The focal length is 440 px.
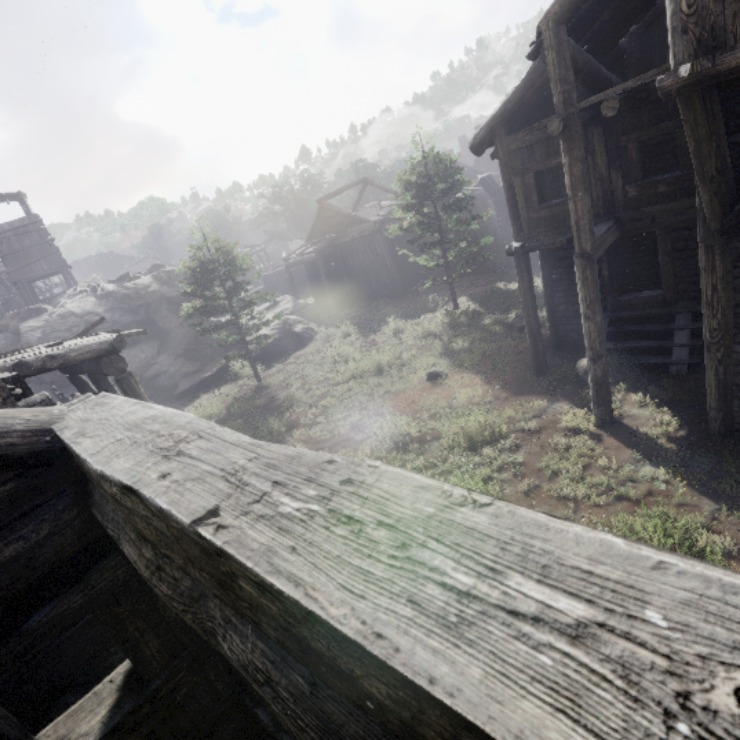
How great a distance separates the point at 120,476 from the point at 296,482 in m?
0.72

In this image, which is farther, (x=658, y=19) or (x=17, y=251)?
(x=17, y=251)

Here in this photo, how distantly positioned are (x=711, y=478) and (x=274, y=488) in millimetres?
10345

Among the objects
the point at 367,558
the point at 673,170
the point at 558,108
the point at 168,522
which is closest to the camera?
the point at 367,558

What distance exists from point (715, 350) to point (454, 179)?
1585 centimetres

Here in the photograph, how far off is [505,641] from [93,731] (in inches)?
155

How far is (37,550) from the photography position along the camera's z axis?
255 cm

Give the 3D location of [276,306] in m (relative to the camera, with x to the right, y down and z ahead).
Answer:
(-7.24, -4.88, 33.21)

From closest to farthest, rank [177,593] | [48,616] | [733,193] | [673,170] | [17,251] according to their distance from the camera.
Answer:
[177,593]
[48,616]
[733,193]
[673,170]
[17,251]

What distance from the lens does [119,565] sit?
2994 mm

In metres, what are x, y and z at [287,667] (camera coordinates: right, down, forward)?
(-0.22, 0.76, 1.15)

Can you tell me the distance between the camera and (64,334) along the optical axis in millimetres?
23552

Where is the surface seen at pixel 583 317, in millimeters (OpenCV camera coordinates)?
(4932, -1233, 10542)

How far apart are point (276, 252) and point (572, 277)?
6527 centimetres

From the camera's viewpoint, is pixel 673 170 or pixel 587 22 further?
pixel 673 170

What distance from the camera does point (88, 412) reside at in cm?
253

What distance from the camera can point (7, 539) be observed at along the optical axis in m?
2.45

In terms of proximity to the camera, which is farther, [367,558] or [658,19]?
[658,19]

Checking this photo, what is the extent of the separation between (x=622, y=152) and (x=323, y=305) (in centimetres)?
2715

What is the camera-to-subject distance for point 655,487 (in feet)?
29.5

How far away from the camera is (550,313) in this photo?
15.9 m

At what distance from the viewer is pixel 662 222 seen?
1079cm

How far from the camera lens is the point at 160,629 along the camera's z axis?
3379mm
